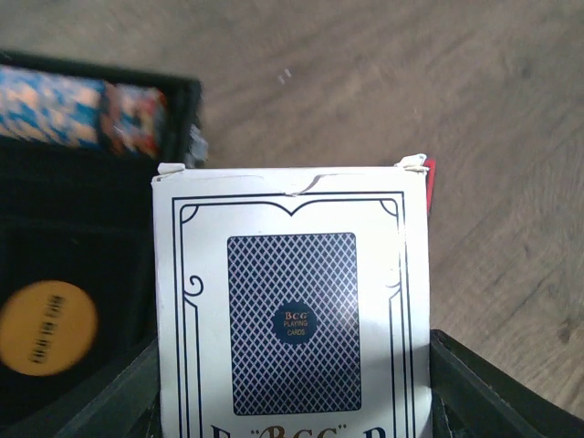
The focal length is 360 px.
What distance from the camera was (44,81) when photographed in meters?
0.19

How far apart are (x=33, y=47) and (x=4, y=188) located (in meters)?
0.11

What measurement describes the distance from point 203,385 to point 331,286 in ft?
0.12

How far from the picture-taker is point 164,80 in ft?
0.70

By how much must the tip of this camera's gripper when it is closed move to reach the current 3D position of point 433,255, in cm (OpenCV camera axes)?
(9.3, -1.2, 14.6)

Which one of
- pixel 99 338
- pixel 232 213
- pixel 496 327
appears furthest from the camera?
pixel 496 327

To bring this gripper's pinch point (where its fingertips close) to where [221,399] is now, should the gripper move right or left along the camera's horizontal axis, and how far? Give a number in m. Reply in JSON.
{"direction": "left", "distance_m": 0.017}

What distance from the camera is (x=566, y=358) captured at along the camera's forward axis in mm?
234

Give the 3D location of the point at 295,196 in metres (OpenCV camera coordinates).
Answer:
(0.000, -0.006, 0.081)

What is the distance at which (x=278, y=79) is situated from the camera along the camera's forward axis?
0.862 feet

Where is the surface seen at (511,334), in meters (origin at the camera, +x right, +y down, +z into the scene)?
(0.142, 0.074, 0.233)

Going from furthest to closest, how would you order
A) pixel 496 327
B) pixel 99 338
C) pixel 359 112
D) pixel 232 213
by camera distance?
pixel 359 112 > pixel 496 327 > pixel 99 338 > pixel 232 213

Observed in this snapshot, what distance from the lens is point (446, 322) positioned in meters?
0.23

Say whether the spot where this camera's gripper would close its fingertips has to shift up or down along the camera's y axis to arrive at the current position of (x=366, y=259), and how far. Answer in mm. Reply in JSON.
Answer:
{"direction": "up", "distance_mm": 26}

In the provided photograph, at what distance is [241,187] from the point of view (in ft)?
0.26

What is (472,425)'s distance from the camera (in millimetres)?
65

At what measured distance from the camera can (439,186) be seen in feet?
0.84

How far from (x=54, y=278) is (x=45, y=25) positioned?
18.3cm

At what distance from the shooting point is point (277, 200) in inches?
3.15

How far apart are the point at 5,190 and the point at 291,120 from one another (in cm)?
18.2

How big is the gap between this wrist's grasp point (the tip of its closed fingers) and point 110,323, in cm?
14.5

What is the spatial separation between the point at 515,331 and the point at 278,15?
28.7cm

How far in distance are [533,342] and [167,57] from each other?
320 millimetres

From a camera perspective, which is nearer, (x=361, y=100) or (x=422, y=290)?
(x=422, y=290)

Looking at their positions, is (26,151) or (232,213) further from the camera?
(26,151)

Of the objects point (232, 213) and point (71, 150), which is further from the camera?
point (71, 150)

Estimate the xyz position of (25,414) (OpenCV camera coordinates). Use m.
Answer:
(-0.136, 0.097, 0.178)
